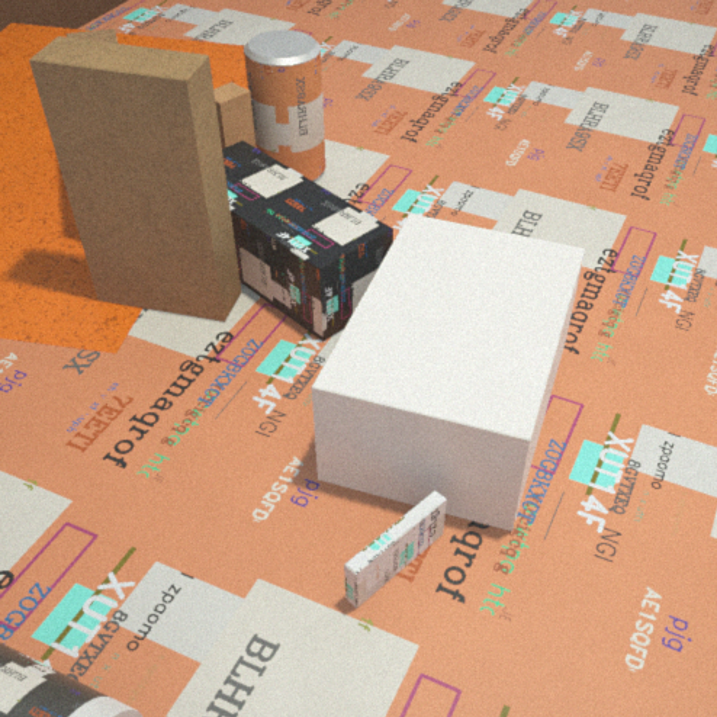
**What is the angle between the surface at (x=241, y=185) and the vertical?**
90°

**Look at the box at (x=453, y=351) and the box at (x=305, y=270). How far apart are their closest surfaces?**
0.012 metres

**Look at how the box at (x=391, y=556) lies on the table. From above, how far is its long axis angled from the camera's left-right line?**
44°

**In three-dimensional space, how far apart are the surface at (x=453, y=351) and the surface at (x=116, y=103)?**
0.270 metres

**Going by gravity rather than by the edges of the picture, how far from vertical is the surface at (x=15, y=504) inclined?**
90°

